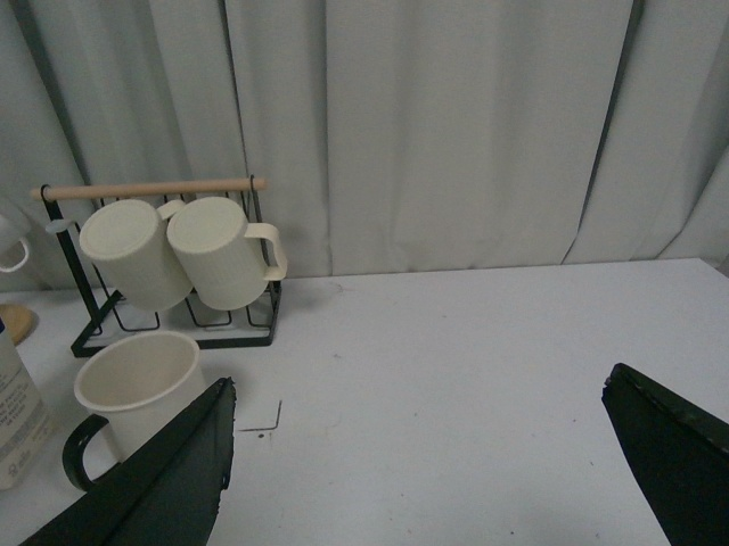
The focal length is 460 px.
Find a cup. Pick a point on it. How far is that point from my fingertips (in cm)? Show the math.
Where the fingertips would meet: pixel (400, 380), depth: about 10.0 cm
Cup: pixel (122, 238), depth: about 42.2 cm
Forward = object depth - fingertip depth = 42.2 - 10.0 = 32.2 cm
Right of the fingertips: about -23.5 cm
Down from the fingertips: about -6.0 cm
Total distance = sqrt(forward^2 + right^2 + down^2) = sqrt(32.2^2 + (-23.5)^2 + (-6.0)^2) = 40.3 cm
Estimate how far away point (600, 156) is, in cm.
55.1
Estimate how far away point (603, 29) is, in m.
0.461
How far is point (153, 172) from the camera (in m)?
0.543
